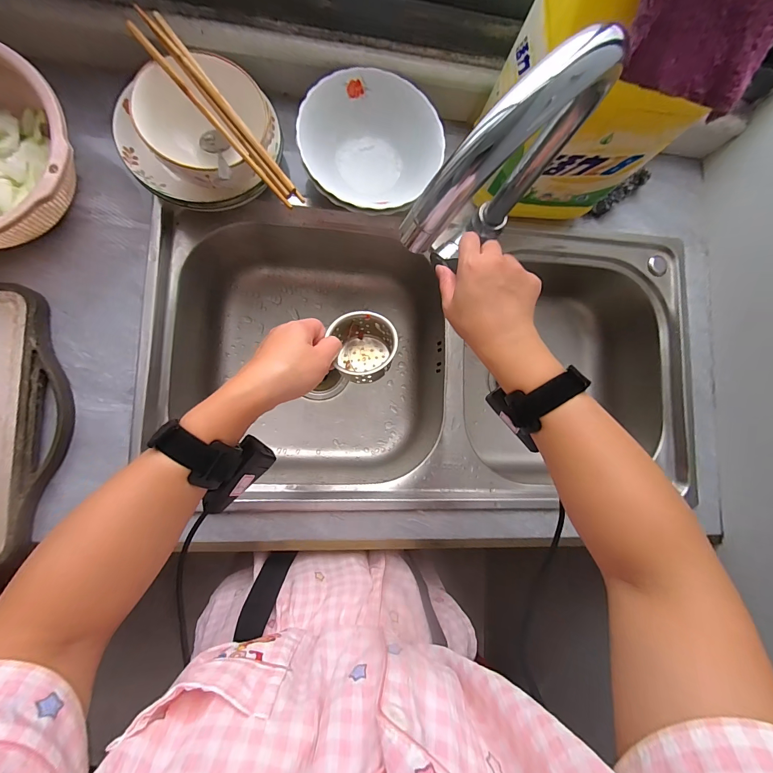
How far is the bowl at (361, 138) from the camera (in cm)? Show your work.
Opposite edges: (296, 138), (445, 139)
Actual span: about 18.9 cm
Span in the image = sqrt((445 - 296)^2 + (139 - 138)^2) = 149 px
Focal length: about 350 px
Depth = focal length * actual span / span in the image = 350 * 18.9 / 149 = 44.4 cm
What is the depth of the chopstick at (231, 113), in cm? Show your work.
Opposite edges: (153, 14), (299, 204)
Actual span: about 24.3 cm
Span in the image = sqrt((299 - 153)^2 + (204 - 14)^2) = 240 px
Depth = focal length * actual span / span in the image = 350 * 24.3 / 240 = 35.4 cm
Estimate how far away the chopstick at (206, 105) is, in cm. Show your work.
Opposite edges: (134, 8), (301, 205)
Actual span: about 26.2 cm
Span in the image = sqrt((301 - 134)^2 + (205 - 8)^2) = 258 px
Depth = focal length * actual span / span in the image = 350 * 26.2 / 258 = 35.5 cm
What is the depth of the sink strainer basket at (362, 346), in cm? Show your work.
Opposite edges: (326, 335), (398, 336)
Actual span: about 7.6 cm
Span in the image = sqrt((398 - 326)^2 + (336 - 335)^2) = 72 px
Depth = focal length * actual span / span in the image = 350 * 7.6 / 72 = 36.9 cm
